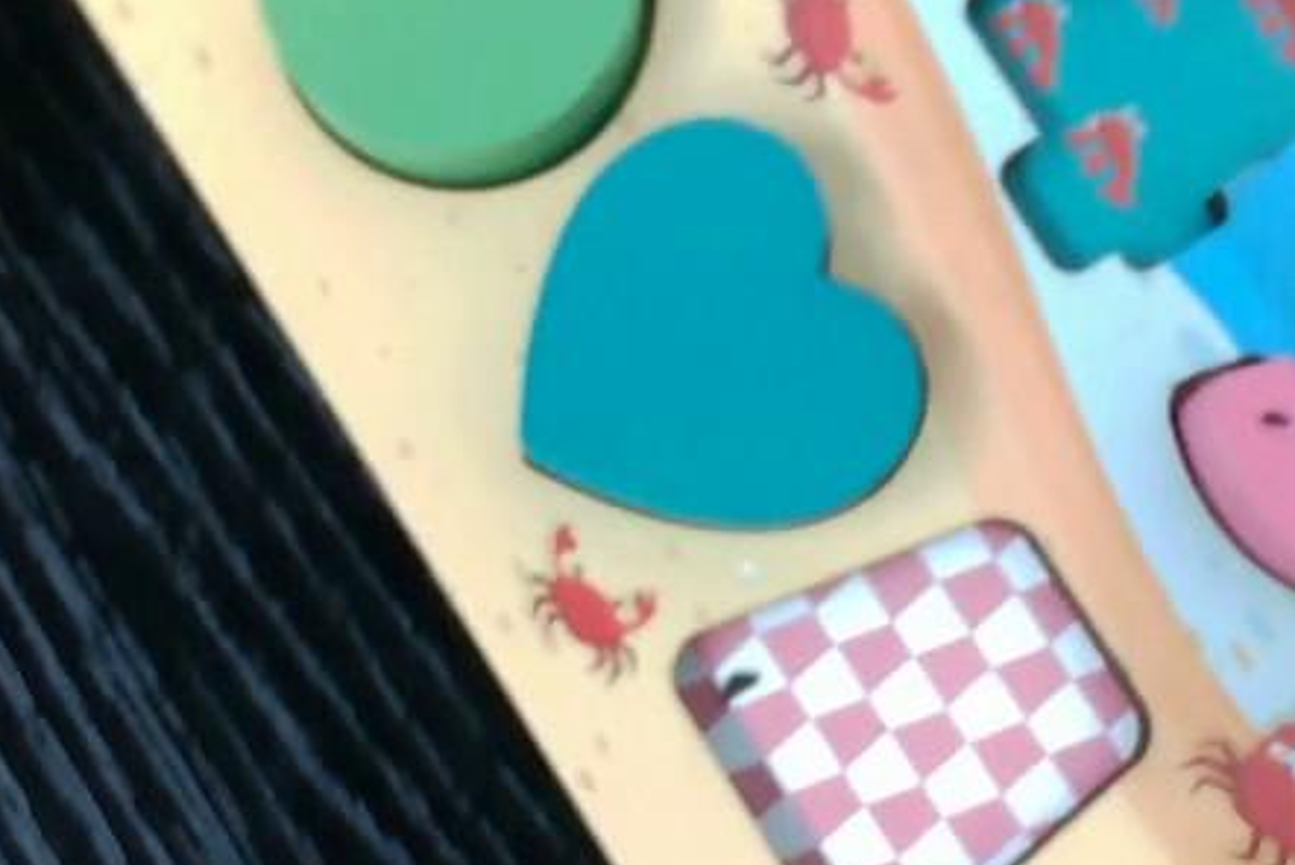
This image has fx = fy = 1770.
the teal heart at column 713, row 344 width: 4cm.
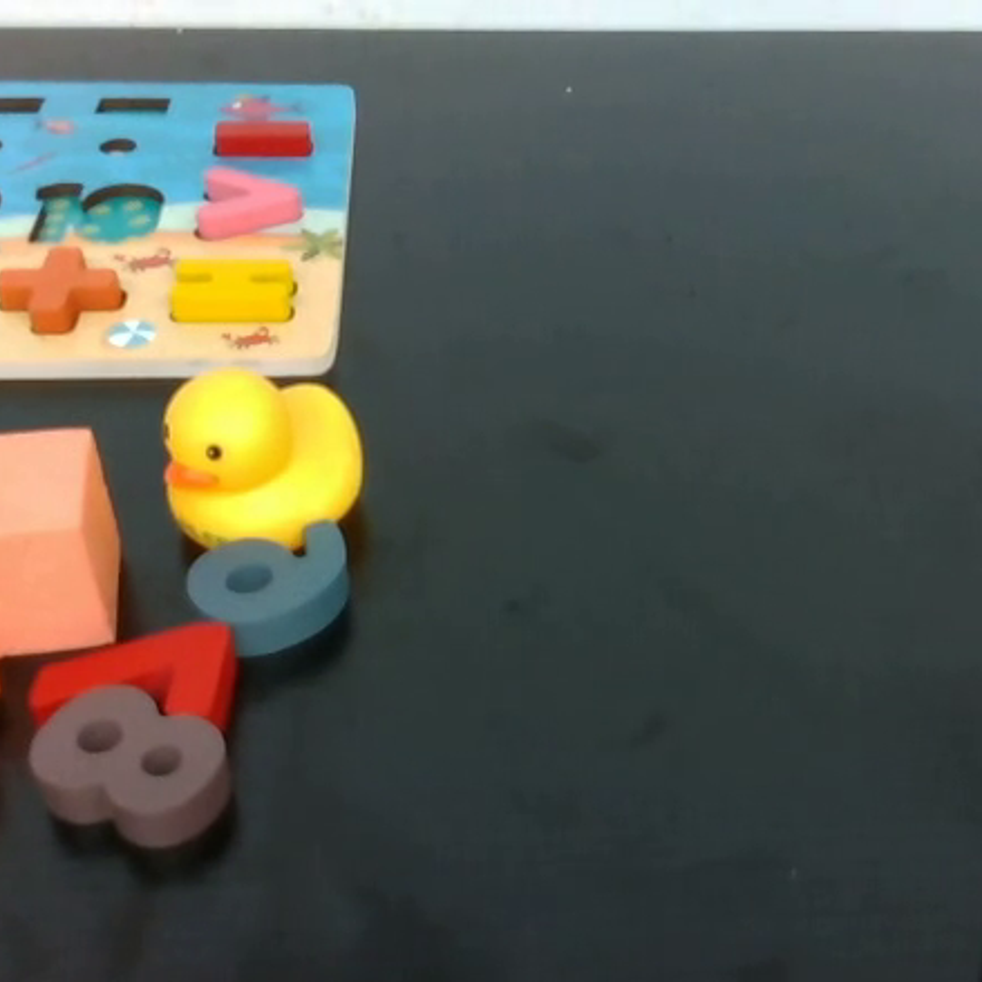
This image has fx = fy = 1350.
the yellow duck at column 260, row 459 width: 5cm.
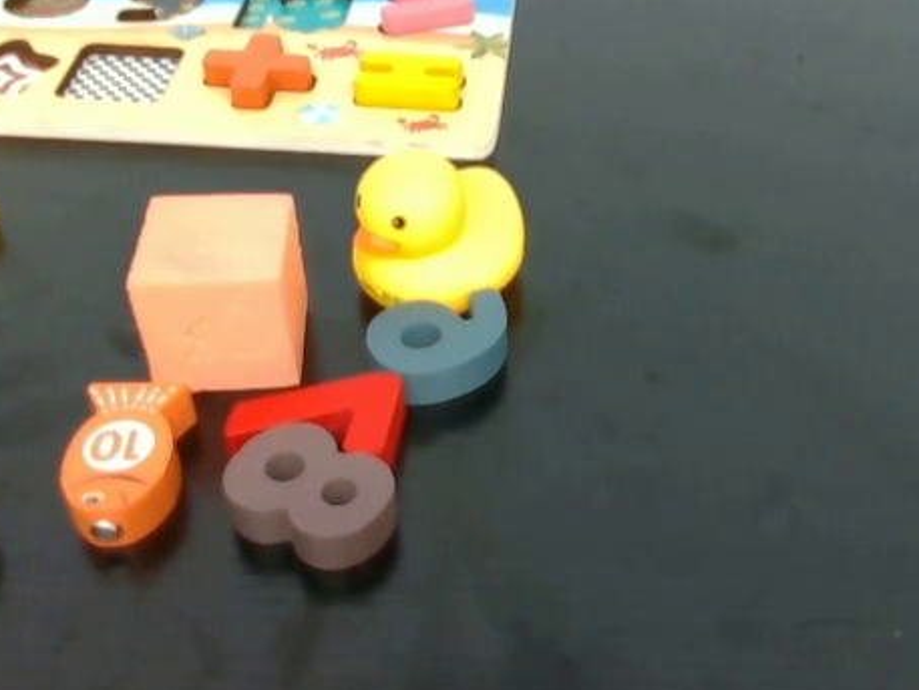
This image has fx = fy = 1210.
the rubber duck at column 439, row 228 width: 5cm.
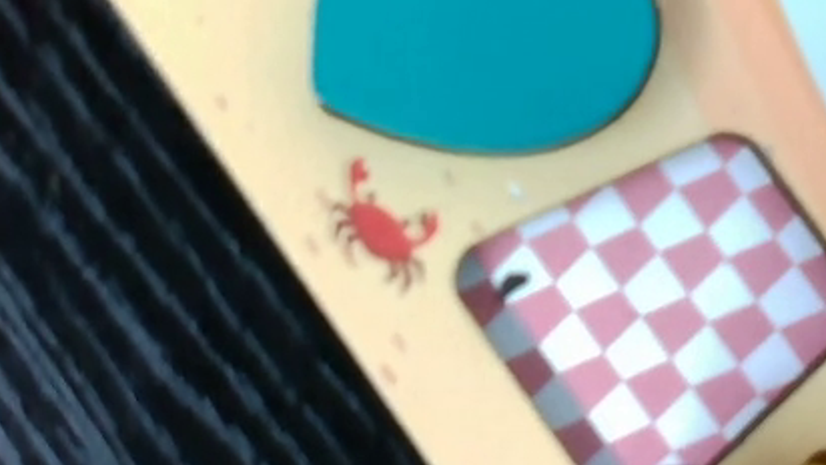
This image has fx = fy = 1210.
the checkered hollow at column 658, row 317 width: 4cm.
